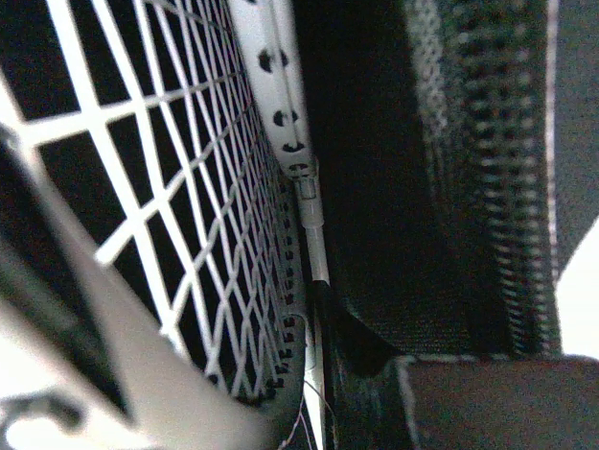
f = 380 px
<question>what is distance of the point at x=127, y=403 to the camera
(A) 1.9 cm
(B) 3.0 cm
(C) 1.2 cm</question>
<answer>(B)</answer>
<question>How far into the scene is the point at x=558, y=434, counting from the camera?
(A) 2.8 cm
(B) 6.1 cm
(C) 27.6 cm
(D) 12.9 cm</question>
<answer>(A)</answer>
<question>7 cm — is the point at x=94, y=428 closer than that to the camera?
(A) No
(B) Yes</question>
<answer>(B)</answer>
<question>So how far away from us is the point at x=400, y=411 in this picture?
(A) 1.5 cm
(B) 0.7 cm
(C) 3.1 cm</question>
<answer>(C)</answer>
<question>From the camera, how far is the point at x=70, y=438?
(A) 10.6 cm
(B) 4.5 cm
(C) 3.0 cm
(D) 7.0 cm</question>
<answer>(C)</answer>
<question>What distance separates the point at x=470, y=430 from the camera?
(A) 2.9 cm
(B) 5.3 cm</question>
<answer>(A)</answer>
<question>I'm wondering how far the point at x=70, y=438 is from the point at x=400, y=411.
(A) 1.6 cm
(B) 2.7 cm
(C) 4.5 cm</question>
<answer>(B)</answer>
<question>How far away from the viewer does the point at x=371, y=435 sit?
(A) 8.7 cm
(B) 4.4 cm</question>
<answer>(B)</answer>
